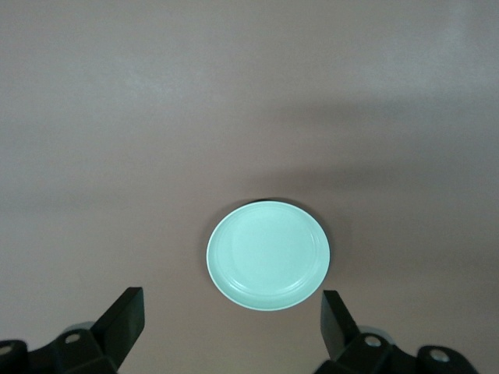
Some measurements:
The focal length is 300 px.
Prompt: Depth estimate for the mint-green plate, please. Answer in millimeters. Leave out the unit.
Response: 517

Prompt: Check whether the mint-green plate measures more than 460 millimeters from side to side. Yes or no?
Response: no

